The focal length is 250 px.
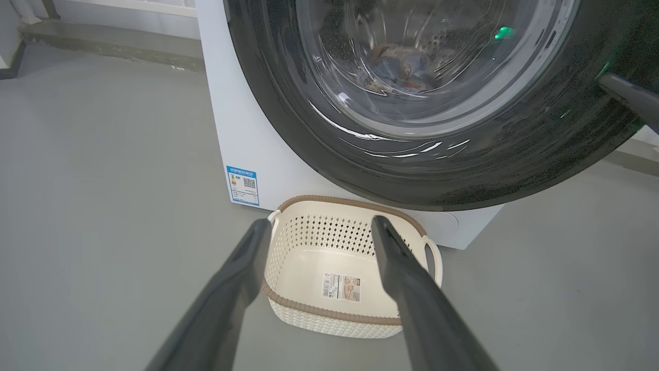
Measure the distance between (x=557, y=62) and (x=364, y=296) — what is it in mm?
459

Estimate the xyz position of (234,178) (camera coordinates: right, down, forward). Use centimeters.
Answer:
(-20.0, -0.3, 53.9)

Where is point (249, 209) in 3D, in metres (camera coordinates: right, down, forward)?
(-0.191, 0.075, 0.613)

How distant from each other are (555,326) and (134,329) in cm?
78.4

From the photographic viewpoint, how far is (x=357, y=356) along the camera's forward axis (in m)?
0.411

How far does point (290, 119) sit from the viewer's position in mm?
389

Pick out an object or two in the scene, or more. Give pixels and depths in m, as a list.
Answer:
- basket (330,314): 0.318 m
- machine (247,129): 0.445 m

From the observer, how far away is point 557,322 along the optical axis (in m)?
0.491

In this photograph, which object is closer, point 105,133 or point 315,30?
point 315,30

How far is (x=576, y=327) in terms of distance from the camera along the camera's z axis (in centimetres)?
48.8

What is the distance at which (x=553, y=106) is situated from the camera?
30.6cm

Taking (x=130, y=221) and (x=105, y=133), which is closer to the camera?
(x=130, y=221)

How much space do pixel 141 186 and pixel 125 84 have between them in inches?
24.93

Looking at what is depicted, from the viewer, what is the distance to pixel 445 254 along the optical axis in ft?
1.909

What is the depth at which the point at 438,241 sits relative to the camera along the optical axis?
0.571 meters

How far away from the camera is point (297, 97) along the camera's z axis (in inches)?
14.65

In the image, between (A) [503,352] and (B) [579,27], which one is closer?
(B) [579,27]

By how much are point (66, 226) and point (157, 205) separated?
17.9 centimetres
